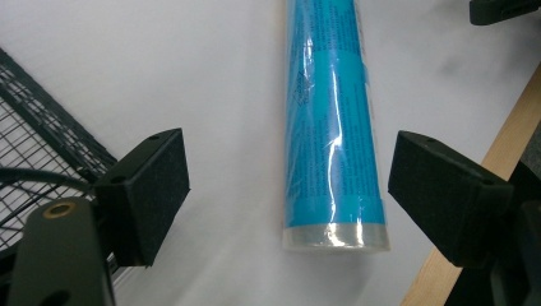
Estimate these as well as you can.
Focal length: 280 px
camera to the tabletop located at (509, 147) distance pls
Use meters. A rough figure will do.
around 0.23 meters
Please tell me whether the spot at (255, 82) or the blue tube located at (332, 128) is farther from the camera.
the spot at (255, 82)
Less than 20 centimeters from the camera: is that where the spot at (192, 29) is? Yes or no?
no
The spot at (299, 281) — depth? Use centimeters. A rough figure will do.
around 18 centimeters
